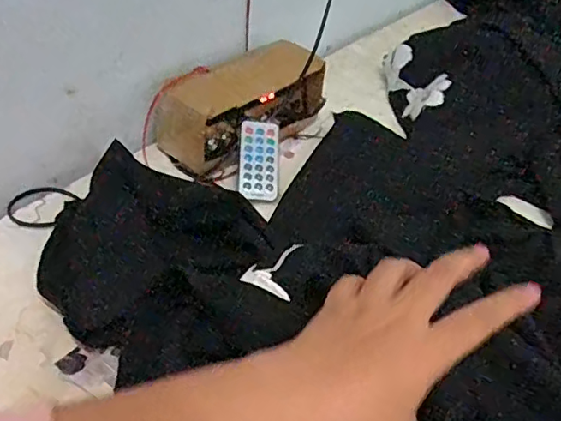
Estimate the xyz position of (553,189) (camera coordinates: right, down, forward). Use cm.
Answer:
(27.3, -2.1, 57.0)

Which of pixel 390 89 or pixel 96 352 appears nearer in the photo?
pixel 96 352

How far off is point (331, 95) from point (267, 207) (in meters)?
0.23

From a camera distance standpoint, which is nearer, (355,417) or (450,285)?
(355,417)

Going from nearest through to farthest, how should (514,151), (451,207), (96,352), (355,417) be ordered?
(355,417) → (96,352) → (451,207) → (514,151)

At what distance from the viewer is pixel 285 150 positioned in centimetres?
61.6

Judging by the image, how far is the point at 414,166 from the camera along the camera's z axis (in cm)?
59.7

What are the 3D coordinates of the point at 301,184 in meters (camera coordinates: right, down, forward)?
(0.021, -0.026, 0.564)

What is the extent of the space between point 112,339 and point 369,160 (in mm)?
323

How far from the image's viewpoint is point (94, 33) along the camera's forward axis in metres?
0.51

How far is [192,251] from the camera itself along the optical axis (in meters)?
0.46

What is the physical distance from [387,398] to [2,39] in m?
0.38

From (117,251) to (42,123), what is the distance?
151mm

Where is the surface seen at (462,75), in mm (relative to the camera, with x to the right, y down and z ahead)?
(216, -160, 674)

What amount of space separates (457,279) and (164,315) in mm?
218

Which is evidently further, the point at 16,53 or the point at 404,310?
the point at 16,53

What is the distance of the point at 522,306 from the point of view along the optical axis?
316 mm

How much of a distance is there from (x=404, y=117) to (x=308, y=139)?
0.421 ft

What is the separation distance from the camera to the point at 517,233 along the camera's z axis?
523 millimetres

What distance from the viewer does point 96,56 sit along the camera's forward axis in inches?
20.39

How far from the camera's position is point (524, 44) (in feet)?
2.27

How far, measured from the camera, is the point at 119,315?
0.43 meters

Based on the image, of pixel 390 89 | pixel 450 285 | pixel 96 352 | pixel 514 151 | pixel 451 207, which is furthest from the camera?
pixel 390 89
